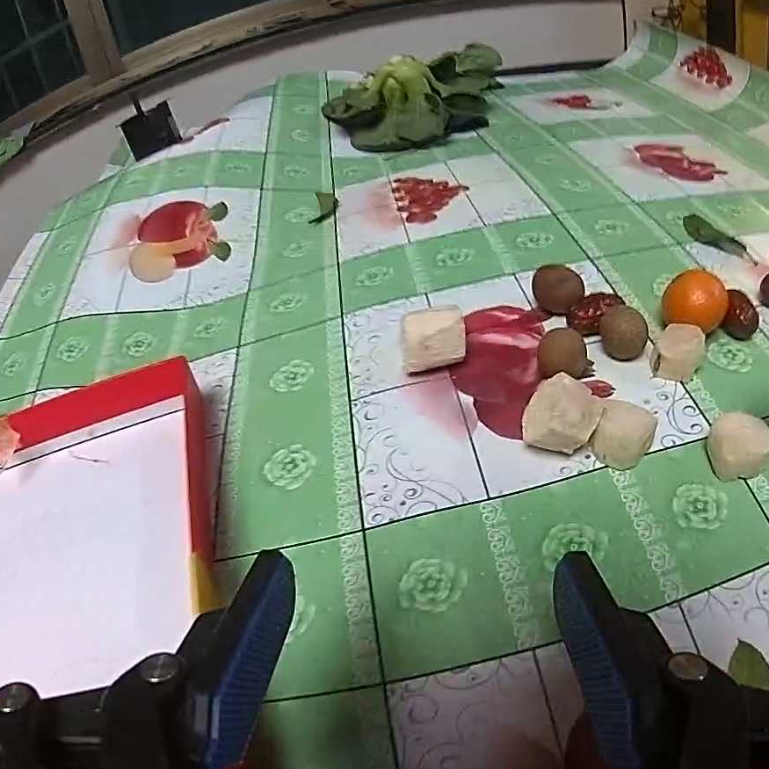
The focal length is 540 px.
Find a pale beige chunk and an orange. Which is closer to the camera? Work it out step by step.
Pale beige chunk: at (563, 410), depth ~ 18.2 cm
Orange: at (695, 300), depth ~ 21.2 cm
Depths: 18.2 < 21.2
Closer to the camera: pale beige chunk
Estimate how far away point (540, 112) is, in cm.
48.5
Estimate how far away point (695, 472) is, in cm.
18.1
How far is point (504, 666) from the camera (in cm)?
14.8
